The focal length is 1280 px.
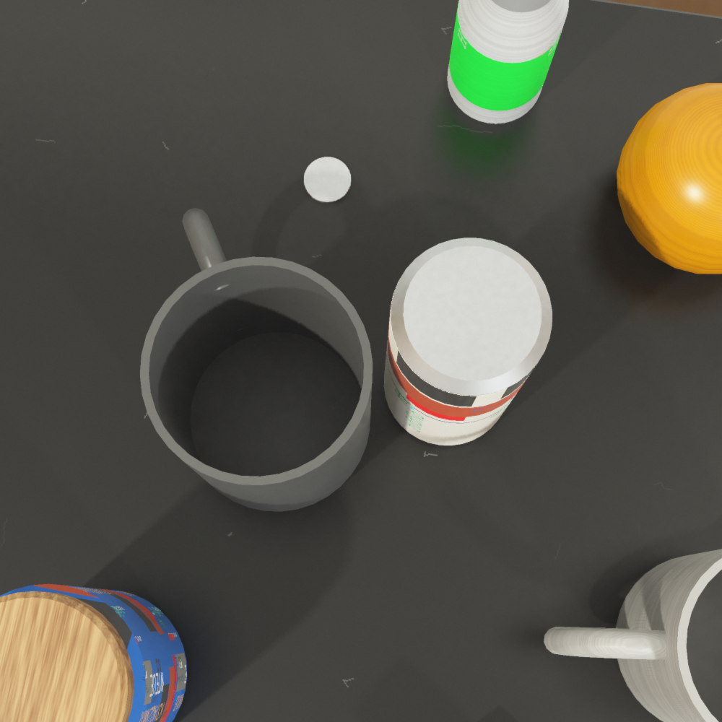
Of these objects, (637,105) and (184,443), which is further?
(637,105)

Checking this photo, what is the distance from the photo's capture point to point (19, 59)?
577mm

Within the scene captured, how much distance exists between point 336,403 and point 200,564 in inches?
3.45

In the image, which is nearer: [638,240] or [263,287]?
[263,287]

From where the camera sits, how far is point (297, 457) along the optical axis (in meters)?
0.54

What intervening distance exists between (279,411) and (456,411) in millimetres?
114

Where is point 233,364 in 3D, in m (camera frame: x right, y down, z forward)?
(-0.054, 0.002, 0.546)

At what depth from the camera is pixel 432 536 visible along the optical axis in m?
0.54

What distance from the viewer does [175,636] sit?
1.676 feet

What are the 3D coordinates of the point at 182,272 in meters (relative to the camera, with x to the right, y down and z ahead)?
(-0.078, -0.038, 0.558)

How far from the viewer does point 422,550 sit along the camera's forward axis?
1.754 ft

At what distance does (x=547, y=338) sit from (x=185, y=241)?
0.20 metres

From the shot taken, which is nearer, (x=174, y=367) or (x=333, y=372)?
(x=174, y=367)

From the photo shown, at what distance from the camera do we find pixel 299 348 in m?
0.55

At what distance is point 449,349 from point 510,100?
0.17 m

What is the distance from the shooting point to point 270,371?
1.788 ft

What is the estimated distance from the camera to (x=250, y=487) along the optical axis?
1.437ft
